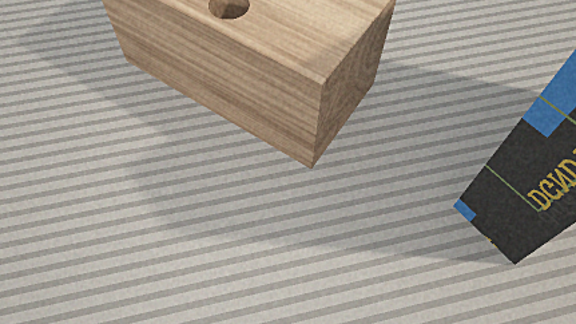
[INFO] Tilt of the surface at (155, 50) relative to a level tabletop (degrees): 90°
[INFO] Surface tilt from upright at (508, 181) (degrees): 0°
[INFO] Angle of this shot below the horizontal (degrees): 61°
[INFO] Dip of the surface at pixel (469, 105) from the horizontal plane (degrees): 0°
